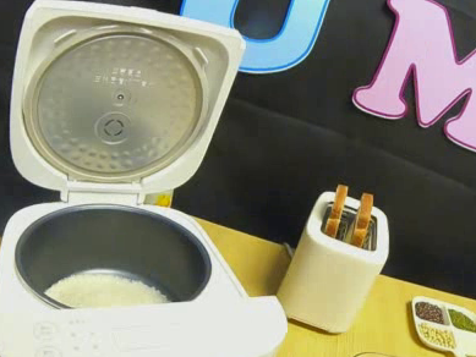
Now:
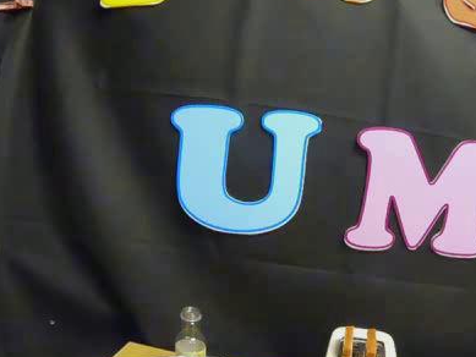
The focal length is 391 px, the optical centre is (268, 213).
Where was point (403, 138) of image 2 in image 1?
[436, 11]
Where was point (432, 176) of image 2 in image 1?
[460, 56]
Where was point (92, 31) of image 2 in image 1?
out of view
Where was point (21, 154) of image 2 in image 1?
out of view
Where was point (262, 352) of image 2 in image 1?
[235, 209]
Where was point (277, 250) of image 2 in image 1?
[276, 96]
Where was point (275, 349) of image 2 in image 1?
[251, 206]
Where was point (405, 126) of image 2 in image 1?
[441, 0]
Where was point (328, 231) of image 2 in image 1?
[336, 86]
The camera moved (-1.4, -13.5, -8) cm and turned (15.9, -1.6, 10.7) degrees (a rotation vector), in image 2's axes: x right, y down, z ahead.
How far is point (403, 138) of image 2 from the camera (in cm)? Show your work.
In image 1: (436, 11)
Lens distortion: too large to triangulate
Depth by eye: about 80.0 cm
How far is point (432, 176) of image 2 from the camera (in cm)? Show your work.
In image 1: (460, 56)
Lens distortion: too large to triangulate
Depth by eye: about 80.7 cm
